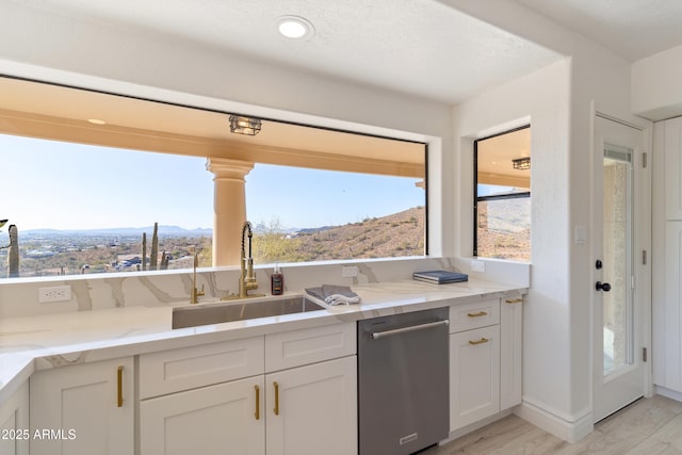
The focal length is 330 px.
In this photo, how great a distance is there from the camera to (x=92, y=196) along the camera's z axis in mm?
1951

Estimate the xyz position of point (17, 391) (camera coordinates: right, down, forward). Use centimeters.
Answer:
(-100, 51, 101)

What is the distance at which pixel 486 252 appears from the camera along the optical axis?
8.68 feet

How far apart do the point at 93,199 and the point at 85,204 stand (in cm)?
4

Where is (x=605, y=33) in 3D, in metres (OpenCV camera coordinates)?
(1.59, -1.17, 1.96)

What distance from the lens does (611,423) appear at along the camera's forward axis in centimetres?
211

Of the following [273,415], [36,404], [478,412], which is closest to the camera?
[36,404]

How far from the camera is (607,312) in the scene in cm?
221

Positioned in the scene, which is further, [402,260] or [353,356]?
[402,260]

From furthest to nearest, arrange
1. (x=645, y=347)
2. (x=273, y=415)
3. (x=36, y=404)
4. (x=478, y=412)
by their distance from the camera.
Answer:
(x=645, y=347) > (x=478, y=412) > (x=273, y=415) > (x=36, y=404)

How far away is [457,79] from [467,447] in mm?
2327

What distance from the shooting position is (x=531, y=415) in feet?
6.99

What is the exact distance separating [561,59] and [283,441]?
2568 mm

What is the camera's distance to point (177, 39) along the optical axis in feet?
5.74

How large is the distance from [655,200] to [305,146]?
2.63 metres

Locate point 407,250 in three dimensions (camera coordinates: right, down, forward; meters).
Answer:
(0.58, 0.20, 2.82)

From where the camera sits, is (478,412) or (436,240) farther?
(436,240)

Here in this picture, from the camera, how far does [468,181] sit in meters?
2.72

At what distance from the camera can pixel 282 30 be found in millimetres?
1674

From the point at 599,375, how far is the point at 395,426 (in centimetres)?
143

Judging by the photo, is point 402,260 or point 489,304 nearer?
point 489,304

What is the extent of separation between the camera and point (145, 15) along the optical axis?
5.09ft

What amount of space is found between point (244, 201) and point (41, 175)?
3.68 ft
